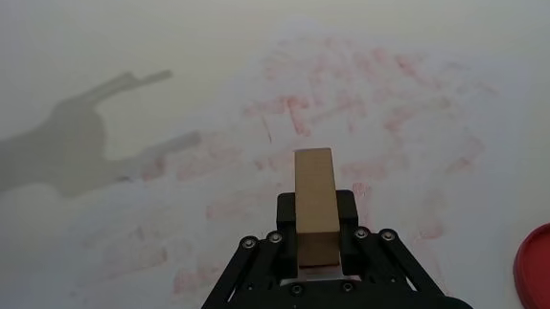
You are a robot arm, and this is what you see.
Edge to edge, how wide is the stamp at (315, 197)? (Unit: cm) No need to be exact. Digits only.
2
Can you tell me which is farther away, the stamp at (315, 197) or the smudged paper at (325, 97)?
smudged paper
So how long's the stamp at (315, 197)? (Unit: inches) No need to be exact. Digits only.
2
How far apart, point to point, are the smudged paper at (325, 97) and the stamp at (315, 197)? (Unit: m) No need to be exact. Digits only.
0.12
